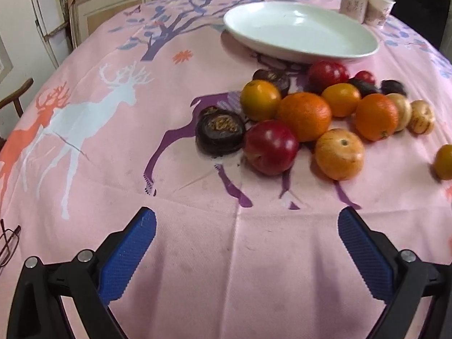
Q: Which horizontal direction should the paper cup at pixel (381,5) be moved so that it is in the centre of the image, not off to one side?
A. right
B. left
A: B. left
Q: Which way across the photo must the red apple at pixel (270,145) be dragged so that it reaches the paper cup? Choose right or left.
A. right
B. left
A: A. right
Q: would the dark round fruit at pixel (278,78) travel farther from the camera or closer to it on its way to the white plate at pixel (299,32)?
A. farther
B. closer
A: A. farther
